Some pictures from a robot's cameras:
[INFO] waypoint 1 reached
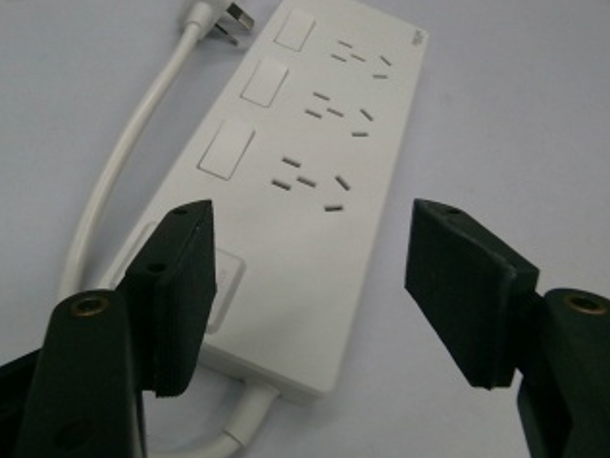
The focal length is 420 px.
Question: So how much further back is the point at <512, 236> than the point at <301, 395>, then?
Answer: 7.7 cm

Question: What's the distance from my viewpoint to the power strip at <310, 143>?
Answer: 18.3 cm

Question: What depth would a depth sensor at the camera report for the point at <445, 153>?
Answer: 23.5 cm

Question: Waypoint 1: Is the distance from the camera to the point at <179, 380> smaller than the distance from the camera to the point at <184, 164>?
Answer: yes

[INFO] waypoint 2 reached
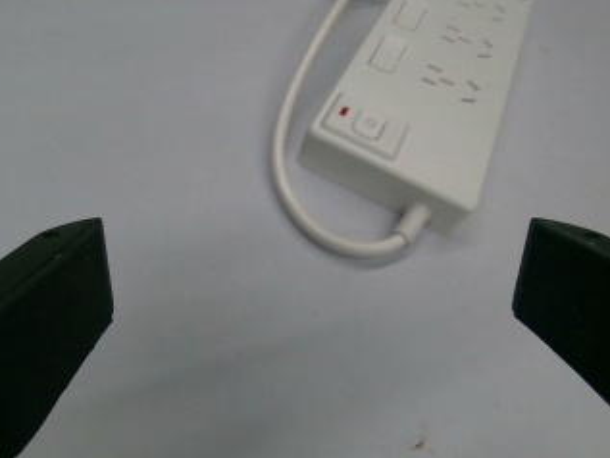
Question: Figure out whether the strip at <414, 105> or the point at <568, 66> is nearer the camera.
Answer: the strip at <414, 105>

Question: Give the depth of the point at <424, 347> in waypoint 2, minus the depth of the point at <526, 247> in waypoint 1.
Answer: -3.6 cm

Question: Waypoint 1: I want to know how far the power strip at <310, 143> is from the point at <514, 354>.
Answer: 12.5 cm

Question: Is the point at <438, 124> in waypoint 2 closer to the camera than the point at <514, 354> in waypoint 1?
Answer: no

